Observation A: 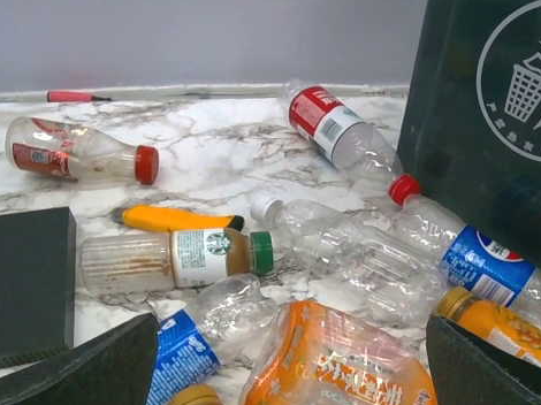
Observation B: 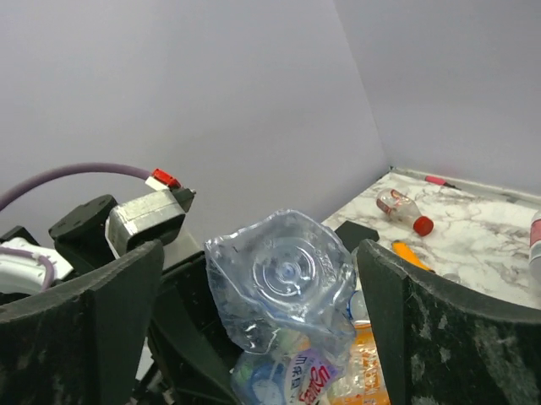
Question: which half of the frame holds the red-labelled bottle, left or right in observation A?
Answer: Left.

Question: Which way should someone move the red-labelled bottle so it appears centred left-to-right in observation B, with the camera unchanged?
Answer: Left.

